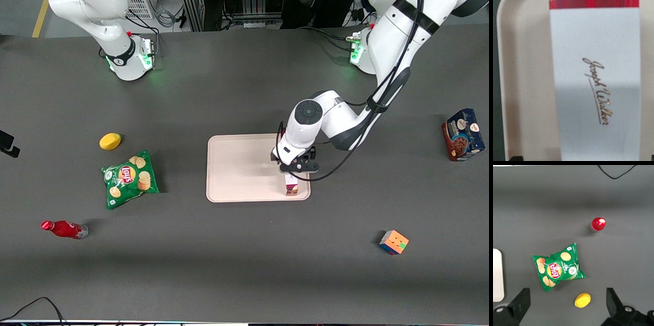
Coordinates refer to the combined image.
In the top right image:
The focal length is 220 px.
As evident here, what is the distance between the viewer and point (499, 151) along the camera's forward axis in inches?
7.69

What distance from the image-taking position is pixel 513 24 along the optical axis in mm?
179

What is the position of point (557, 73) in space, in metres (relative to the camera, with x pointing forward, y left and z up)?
(0.097, 0.006, 0.003)

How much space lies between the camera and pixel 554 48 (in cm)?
9.5

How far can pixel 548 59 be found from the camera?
7.10 inches

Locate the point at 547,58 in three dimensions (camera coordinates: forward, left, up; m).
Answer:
(0.180, 0.020, 0.017)

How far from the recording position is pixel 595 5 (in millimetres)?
92

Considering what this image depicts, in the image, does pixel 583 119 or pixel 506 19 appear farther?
pixel 506 19

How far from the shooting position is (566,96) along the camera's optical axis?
0.10 metres

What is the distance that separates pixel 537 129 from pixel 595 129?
0.10 metres

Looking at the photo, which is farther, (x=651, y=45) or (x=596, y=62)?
(x=651, y=45)

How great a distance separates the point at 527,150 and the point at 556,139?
0.03m

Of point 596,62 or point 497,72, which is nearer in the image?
point 596,62

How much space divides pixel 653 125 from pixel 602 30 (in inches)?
4.64

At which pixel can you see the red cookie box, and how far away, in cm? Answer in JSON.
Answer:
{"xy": [595, 89], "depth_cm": 9.6}

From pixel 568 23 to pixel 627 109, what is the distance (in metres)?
0.05

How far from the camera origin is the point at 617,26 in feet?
0.30

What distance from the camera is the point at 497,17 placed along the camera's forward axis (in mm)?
169
